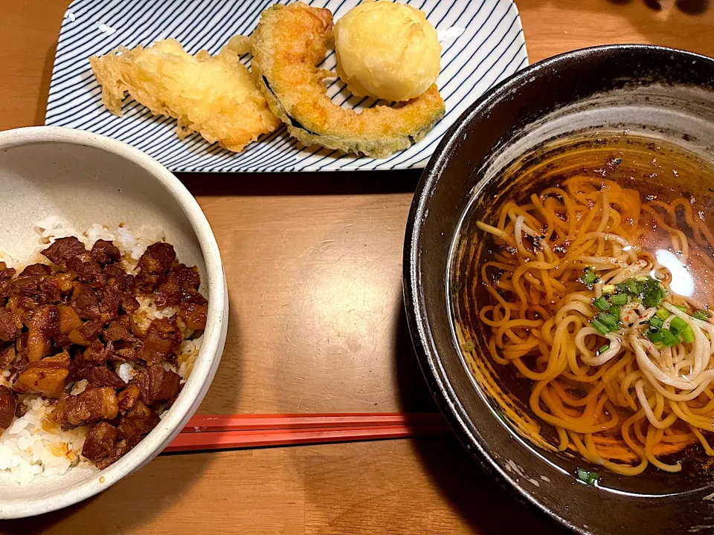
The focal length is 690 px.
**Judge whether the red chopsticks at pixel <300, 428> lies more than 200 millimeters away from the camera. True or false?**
True.

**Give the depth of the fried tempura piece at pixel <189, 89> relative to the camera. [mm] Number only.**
357

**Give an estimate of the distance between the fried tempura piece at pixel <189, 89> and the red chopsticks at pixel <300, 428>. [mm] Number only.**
182

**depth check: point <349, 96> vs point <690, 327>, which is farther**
point <349, 96>

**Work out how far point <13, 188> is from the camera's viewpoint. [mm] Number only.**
310

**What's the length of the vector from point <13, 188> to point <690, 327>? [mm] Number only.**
298

